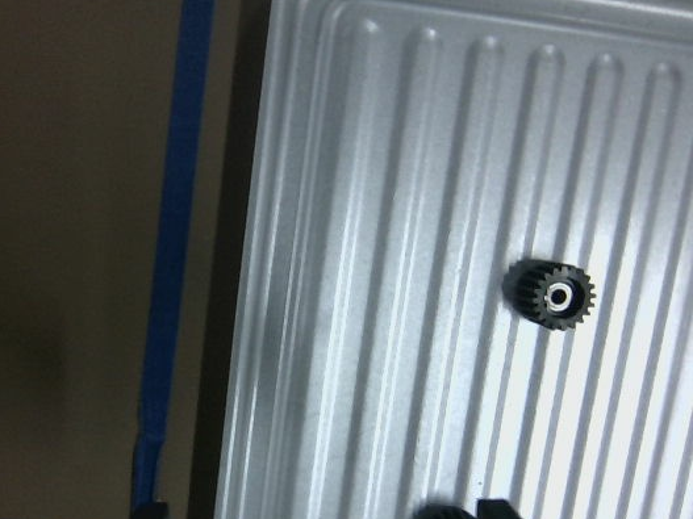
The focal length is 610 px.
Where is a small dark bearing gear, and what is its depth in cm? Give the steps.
Position in the image: (551, 292)
Edges: (539, 323), (558, 263)
Span in pixels = √((558 - 539)² + (323 - 263)²) = 63 px
Physical span ≈ 2.0 cm
Distance = focal length × physical span / span in pixels = 610 × 2.0 / 63 = 19.4 cm
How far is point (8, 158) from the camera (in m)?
0.19
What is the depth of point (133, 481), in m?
0.21
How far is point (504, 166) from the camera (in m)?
0.20
